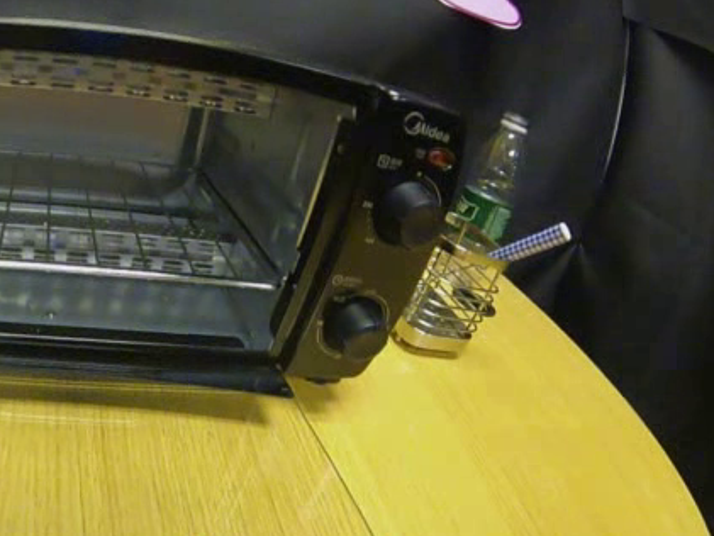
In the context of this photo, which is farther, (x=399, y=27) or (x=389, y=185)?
(x=399, y=27)

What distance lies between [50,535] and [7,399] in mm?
85

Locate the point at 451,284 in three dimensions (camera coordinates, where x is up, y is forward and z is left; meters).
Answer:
(-0.011, 0.399, -0.072)

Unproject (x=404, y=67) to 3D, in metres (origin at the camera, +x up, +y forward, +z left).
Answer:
(0.279, 0.655, -0.088)

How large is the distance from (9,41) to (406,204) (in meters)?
0.171

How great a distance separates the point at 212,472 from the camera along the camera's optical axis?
21.8 cm

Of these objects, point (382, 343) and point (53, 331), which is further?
point (382, 343)

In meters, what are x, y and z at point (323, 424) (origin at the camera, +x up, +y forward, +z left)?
(-0.092, 0.278, 0.014)

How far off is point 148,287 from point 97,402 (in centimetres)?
6.9

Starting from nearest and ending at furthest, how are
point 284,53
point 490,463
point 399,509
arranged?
point 399,509 → point 490,463 → point 284,53

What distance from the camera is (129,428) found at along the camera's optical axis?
221mm

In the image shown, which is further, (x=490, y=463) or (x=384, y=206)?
(x=490, y=463)

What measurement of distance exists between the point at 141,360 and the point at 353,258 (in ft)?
0.363

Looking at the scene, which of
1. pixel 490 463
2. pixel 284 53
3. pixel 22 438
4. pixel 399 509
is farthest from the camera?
pixel 284 53

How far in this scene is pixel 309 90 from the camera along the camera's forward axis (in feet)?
0.693

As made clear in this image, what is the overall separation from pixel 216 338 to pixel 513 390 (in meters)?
0.254

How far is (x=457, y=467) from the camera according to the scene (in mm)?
292

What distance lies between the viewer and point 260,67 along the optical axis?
0.197 m

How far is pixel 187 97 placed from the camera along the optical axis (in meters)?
0.198

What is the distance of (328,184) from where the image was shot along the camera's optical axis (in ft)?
0.758

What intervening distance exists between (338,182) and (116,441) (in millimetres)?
162

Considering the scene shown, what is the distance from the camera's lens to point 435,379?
0.367 m

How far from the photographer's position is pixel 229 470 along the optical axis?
0.223m
